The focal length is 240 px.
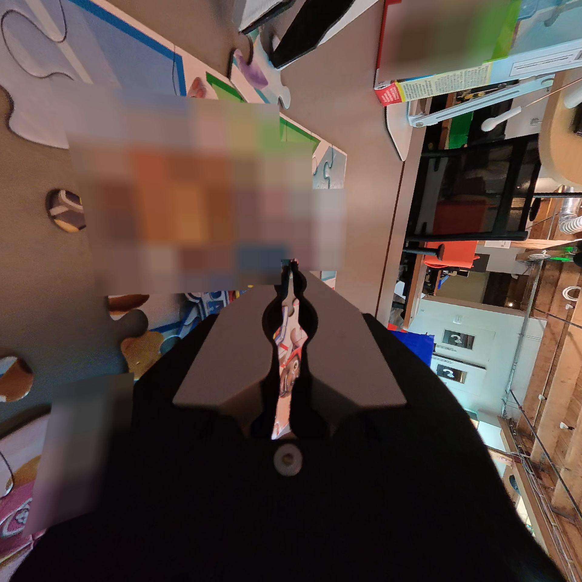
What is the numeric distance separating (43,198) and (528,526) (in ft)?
24.04

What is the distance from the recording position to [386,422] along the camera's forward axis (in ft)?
0.20

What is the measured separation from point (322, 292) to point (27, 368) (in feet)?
0.32

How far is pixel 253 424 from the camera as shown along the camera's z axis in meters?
0.16

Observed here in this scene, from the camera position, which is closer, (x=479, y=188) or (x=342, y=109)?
(x=342, y=109)

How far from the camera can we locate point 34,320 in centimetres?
6.8

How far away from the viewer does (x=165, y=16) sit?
0.266 feet

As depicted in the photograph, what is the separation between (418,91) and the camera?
0.24 m

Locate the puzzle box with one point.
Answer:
(441, 75)

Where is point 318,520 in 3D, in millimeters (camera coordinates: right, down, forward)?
(5, 39, 42)

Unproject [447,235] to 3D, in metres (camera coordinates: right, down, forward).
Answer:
(0.781, -0.278, 1.216)

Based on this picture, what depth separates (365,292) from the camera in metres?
0.37

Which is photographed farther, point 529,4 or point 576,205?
point 576,205

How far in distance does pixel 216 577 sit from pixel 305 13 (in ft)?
0.57

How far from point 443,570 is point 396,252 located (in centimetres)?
54.4

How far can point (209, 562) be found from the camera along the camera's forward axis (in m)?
0.04

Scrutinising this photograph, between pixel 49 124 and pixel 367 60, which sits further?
pixel 367 60

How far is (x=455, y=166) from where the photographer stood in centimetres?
122.2
